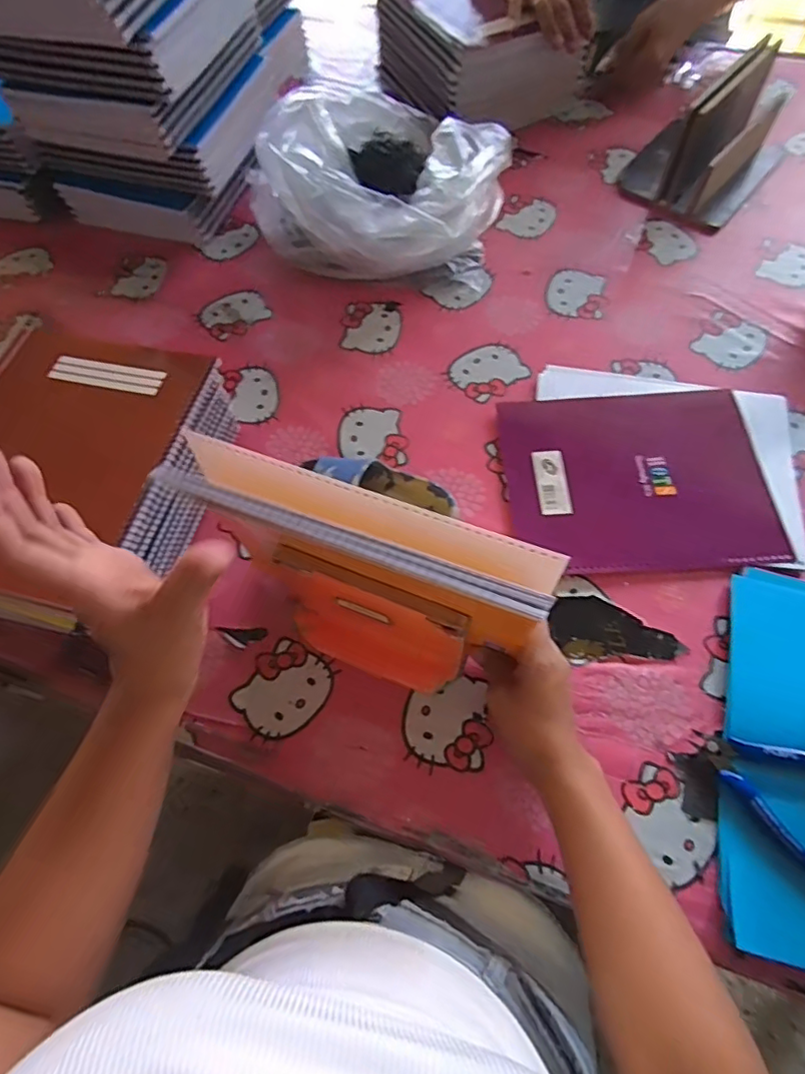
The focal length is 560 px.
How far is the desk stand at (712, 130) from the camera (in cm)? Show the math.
Opposite edges: (626, 195), (778, 42)
Physical size ≈ 27.6 cm
Size in the image = √((778 - 626)² + (195 - 42)²) = 216 px
Distance = focal length · physical size / size in the image = 560 · 27.6 / 216 = 71.6 cm
